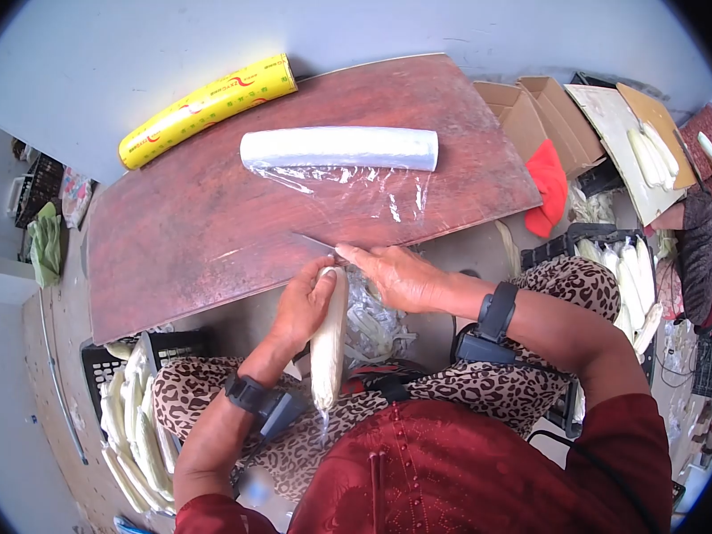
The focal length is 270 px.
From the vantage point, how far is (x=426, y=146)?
1.149 feet

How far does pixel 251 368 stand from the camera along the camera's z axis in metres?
0.27

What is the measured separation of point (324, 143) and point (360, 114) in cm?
12.5

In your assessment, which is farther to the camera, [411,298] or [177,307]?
[177,307]

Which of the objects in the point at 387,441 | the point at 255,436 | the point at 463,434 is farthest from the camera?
the point at 255,436

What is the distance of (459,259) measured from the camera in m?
0.66

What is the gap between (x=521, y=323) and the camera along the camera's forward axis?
0.24 metres

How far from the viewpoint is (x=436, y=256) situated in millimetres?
668

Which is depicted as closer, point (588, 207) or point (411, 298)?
point (411, 298)

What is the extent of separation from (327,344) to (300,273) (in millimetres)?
94

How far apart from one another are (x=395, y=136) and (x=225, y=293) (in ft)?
1.16

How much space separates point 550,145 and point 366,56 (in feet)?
1.44

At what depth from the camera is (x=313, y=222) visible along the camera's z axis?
15.93 inches

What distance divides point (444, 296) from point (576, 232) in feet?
1.28

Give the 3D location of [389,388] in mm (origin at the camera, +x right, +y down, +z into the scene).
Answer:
(51, 180, 378)

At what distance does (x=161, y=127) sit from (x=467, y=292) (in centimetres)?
59.0

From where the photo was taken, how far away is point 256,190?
16.68 inches

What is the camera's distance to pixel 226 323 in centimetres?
70.7

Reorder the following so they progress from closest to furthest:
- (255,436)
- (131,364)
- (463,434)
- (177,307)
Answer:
(463,434), (255,436), (177,307), (131,364)

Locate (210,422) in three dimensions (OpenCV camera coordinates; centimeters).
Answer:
(-15.9, 17.1, 23.4)

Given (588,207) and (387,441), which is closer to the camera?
(387,441)

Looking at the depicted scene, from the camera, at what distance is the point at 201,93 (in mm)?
374

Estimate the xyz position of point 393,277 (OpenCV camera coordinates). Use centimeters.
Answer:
(4.2, 1.2, 30.6)
